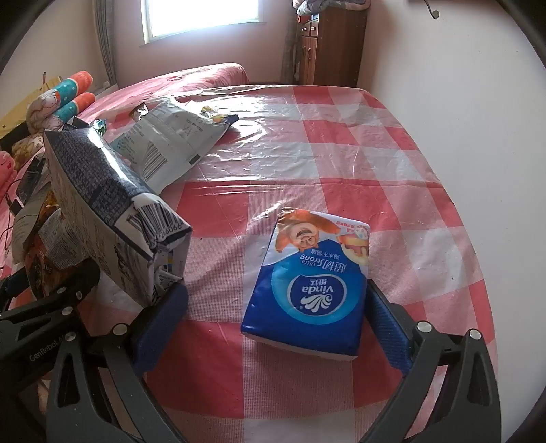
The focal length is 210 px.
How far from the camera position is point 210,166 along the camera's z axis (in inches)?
7.08

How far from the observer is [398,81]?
66.5 centimetres

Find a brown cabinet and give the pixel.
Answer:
(331, 44)

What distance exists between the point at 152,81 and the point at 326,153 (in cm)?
157.5

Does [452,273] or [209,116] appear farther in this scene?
[209,116]

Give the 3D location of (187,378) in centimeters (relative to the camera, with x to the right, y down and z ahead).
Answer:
(-4.6, 8.1, 8.3)

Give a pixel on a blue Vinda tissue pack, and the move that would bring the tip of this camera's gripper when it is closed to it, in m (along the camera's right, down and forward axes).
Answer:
[307,290], offset (0.013, -0.008, -0.041)

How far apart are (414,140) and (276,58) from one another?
6.539 feet

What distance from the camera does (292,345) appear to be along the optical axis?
0.247 feet

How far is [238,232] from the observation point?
13.8 centimetres

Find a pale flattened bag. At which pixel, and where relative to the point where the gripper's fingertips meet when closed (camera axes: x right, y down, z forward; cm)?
[171, 143], offset (-8.7, -10.5, 2.1)

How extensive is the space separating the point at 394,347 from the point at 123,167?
0.464ft

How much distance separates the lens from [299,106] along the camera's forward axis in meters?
0.26

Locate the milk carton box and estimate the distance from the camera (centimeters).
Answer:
(113, 211), 6.7 centimeters

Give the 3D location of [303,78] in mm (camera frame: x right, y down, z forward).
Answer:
(257, -1301, 1513)

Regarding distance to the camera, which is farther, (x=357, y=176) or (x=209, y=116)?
(x=209, y=116)

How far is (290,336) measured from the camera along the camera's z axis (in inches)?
3.03

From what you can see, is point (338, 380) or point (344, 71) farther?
point (344, 71)

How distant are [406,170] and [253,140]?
16.1cm

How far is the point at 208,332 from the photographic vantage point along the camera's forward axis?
3.93 inches

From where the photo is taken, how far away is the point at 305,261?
0.318 ft
